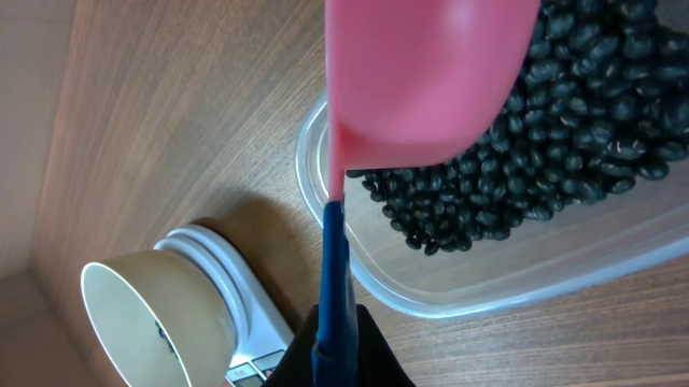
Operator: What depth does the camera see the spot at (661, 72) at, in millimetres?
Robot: Estimated at 113 millimetres.
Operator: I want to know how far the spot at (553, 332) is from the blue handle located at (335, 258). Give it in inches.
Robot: Roughly 7.8 inches.
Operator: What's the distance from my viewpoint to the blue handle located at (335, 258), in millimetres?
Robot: Looks like 74 millimetres.
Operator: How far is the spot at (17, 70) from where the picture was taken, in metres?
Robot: The depth is 0.394 metres.
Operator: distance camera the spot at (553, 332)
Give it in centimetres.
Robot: The depth is 20.7 centimetres.
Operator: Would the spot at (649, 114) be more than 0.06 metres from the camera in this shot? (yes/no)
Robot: yes
